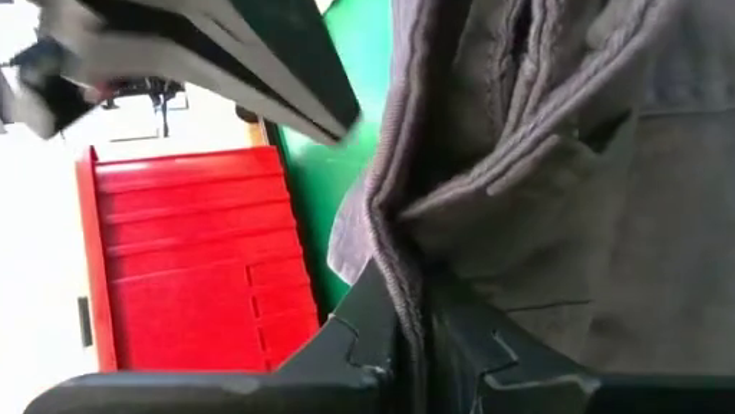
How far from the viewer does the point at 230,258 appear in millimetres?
465

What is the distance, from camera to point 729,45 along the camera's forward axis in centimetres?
11.8

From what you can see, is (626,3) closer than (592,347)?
Yes

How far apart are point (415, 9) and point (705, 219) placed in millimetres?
101

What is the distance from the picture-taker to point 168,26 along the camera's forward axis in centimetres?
12.5

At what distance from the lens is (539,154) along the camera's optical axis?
8.9 cm

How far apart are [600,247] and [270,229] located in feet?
1.342

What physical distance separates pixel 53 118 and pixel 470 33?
159 millimetres

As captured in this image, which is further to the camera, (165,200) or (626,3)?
(165,200)

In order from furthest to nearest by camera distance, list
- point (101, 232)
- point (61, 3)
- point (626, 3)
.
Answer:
1. point (101, 232)
2. point (61, 3)
3. point (626, 3)

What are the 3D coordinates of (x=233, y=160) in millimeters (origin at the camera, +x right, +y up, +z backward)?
(-148, 51, -509)

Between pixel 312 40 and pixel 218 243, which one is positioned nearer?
pixel 312 40

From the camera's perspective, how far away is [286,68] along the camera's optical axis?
121 mm

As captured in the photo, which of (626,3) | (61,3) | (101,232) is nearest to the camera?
(626,3)

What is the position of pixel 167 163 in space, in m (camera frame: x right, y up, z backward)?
(-0.208, 0.045, -0.477)

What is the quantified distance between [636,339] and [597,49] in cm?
9.0

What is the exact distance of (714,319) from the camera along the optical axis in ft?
0.418

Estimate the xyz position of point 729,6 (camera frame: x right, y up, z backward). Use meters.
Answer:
(0.092, 0.051, -0.117)

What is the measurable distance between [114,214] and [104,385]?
0.456m

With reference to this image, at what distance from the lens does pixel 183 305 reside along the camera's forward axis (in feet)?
1.410

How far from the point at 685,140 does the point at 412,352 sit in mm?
102

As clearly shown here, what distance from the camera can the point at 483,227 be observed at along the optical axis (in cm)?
9.8

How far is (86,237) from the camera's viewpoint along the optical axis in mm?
409
